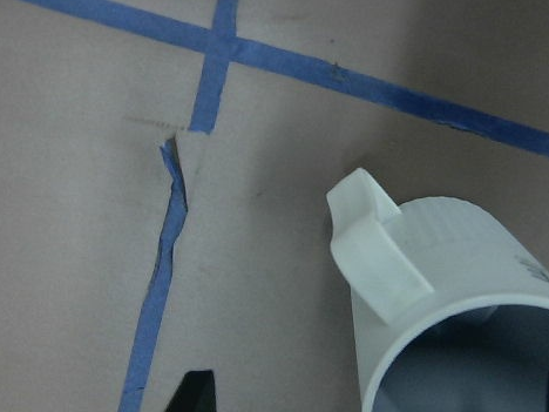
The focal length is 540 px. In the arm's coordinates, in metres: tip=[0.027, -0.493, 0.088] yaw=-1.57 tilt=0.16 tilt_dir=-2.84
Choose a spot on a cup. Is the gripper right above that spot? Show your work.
Cup: at (463, 322)
Going straight down, the gripper lands at: (377, 384)
Error right in the picture ≈ 0.050 m
Error up in the picture ≈ -0.027 m (measured in the arm's xy plane; from this camera angle, the point appears above the landing spot)
Picture right, in the arm's axes = (cos(yaw), sin(yaw)) = (cos(-1.57), sin(-1.57)) = (0.001, -1.000)
Picture up, in the arm's axes = (-sin(yaw), cos(yaw)) = (1.000, 0.001)
Move = error right · picture right + error up · picture up = 0.050 · (0.001, -1.000) + (-0.027) · (1.000, 0.001) = (-0.027, -0.050) m
Target = tip + move = (0.027, -0.493) + (-0.027, -0.050) = (0.000, -0.543) m
Distance to move = √((-0.027)² + (-0.050)²) = 0.057 m
Lined up (within 0.02 m)? 0.057 ≥ 0.02, so no
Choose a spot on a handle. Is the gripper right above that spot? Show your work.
Handle: at (377, 269)
Going straight down, the gripper lands at: (377, 384)
Error right in the picture ≈ 0.001 m
Error up in the picture ≈ 0.032 m
Picture right, in the arm's axes = (cos(yaw), sin(yaw)) = (cos(-1.57), sin(-1.57)) = (0.001, -1.000)
Picture up, in the arm's axes = (-sin(yaw), cos(yaw)) = (1.000, 0.001)
Move = error right · picture right + error up · picture up = 0.001 · (0.001, -1.000) + 0.032 · (1.000, 0.001) = (0.032, -0.001) m
Target = tip + move = (0.027, -0.493) + (0.032, -0.001) = (0.059, -0.494) m
Distance to move = √(0.032² + (-0.001)²) = 0.032 m
Lined up (within 0.02 m)? 0.032 ≥ 0.02, so no
